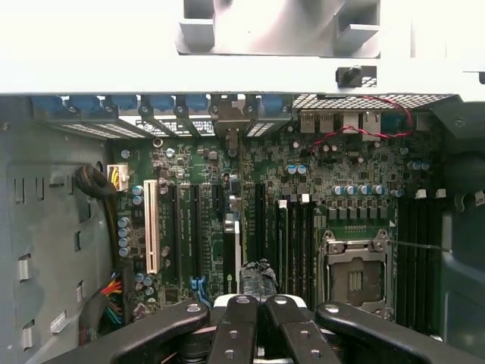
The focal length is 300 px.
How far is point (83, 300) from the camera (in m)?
0.23
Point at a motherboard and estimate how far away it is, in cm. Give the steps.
Location: (297, 201)
Edge pixels: (118, 217), (397, 214)
Apparent span = sqrt((397 - 118)**2 + (217 - 214)**2) = 279 px
True span ~ 27.4 cm
Depth = focal length * true span / apparent span = 300 * 27.4 / 279 = 29.5 cm
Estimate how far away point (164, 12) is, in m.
0.29
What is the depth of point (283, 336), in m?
0.09
